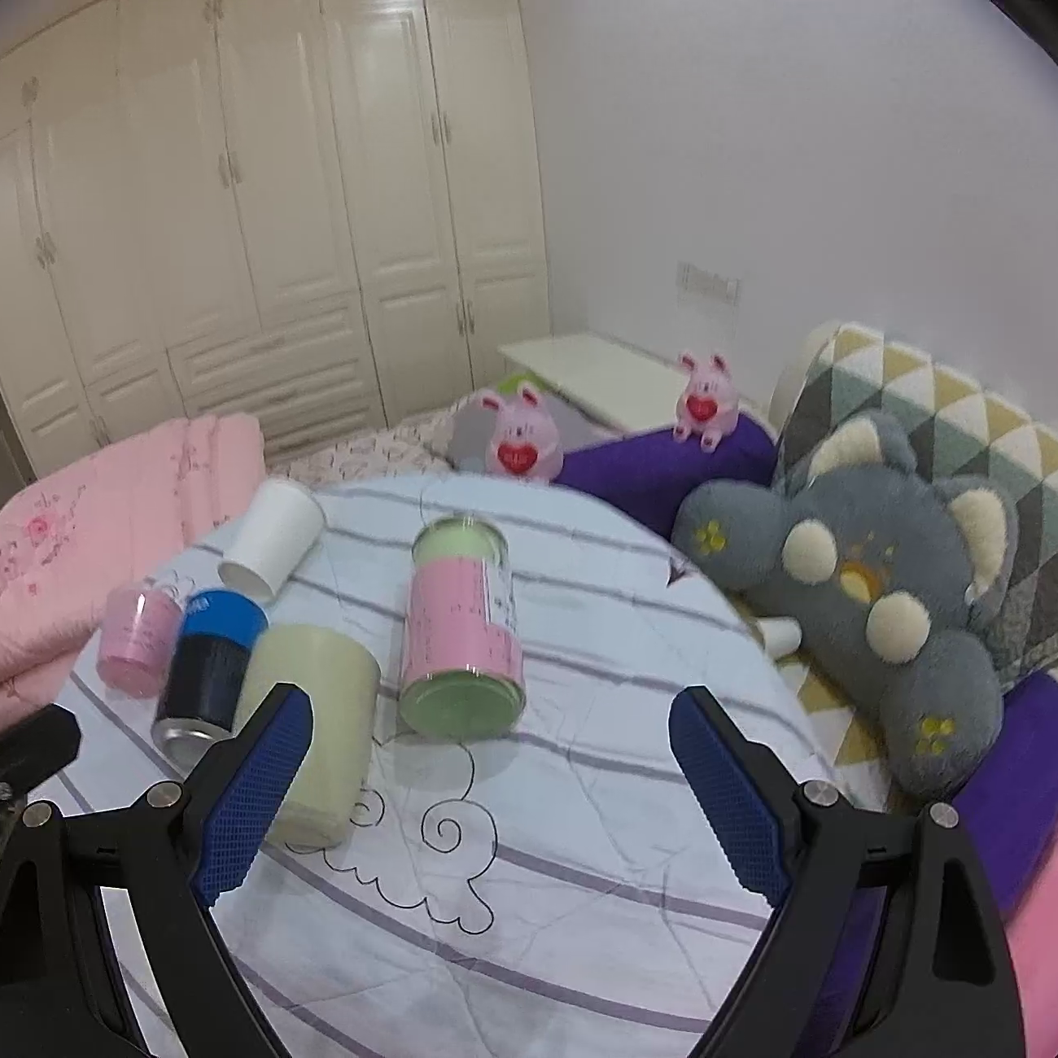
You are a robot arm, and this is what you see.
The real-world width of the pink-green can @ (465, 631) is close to 6.3 centimetres.
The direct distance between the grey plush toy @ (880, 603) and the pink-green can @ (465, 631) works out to 59.4 centimetres.
